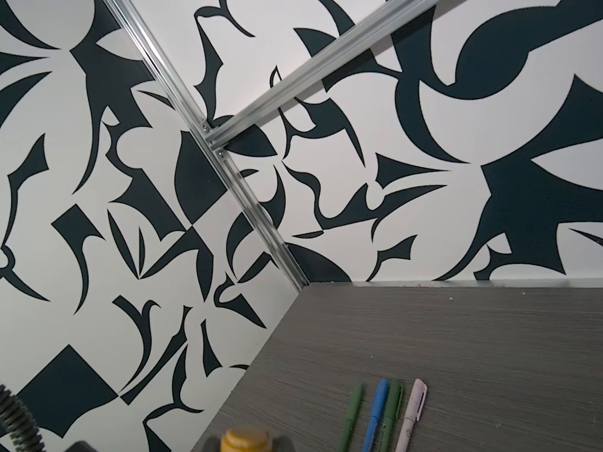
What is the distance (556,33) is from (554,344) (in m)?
0.33

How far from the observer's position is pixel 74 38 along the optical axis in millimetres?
648

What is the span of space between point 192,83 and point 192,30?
10.7 centimetres

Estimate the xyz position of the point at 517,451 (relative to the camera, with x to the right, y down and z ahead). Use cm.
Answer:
(22.2, 22.3, 40.3)

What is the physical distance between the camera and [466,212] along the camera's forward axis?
1.984 feet

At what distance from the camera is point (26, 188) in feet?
1.83

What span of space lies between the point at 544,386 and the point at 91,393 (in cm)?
68.1

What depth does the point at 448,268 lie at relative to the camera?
684 millimetres

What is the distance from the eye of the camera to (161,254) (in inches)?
28.16

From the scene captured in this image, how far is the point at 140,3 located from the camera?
696mm

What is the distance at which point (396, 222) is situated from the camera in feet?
2.25

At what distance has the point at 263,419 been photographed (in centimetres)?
60.9

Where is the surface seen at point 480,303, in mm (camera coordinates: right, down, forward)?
(265, 113, 588)

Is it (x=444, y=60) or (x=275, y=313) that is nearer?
(x=444, y=60)

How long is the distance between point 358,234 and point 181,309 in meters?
0.40

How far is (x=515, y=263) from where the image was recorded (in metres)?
0.61

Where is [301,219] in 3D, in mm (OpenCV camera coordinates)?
(-8, -10, 823)

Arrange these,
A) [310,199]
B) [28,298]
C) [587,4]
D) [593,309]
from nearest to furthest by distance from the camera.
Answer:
[587,4]
[593,309]
[28,298]
[310,199]

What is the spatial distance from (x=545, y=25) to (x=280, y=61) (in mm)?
344

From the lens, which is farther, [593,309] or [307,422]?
[307,422]

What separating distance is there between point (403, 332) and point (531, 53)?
1.280 feet

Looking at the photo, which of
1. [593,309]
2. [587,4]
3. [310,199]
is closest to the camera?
[587,4]

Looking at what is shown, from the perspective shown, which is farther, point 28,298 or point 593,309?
point 28,298
